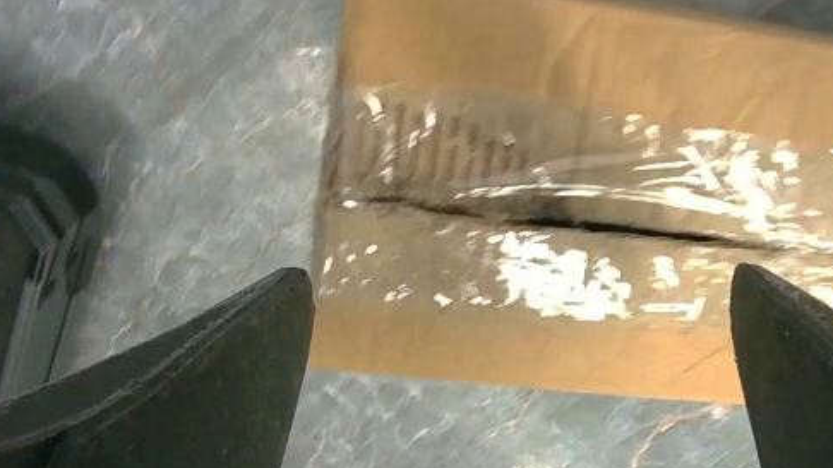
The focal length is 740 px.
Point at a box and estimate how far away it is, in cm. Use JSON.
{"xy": [599, 146], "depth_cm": 16.6}
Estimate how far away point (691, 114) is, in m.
0.167
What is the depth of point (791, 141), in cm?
17.1
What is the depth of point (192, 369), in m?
0.095
